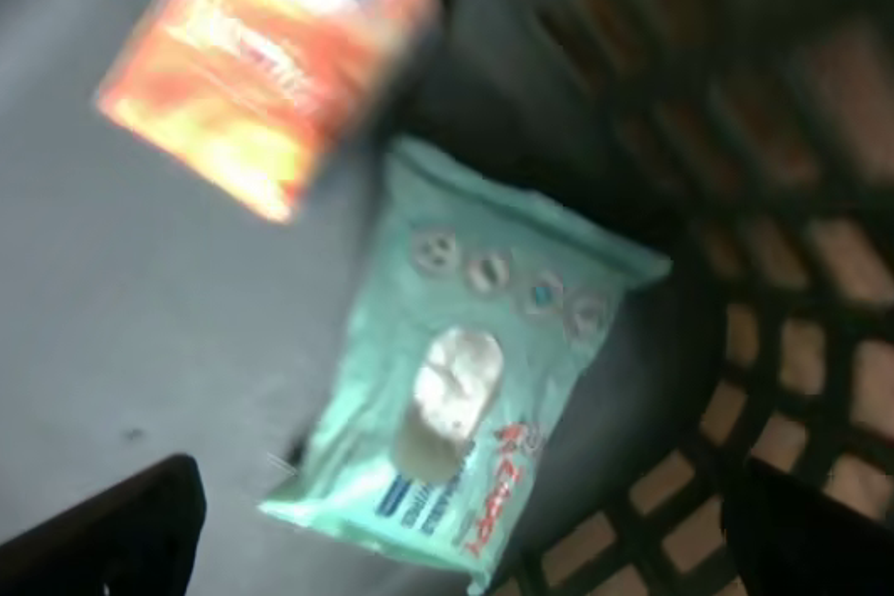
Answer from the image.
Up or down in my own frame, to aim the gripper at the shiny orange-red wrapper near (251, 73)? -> up
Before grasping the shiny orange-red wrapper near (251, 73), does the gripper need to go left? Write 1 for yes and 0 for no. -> 1
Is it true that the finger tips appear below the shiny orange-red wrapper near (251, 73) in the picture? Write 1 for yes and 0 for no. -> 1
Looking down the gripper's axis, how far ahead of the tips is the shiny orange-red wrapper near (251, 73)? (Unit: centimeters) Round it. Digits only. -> 8
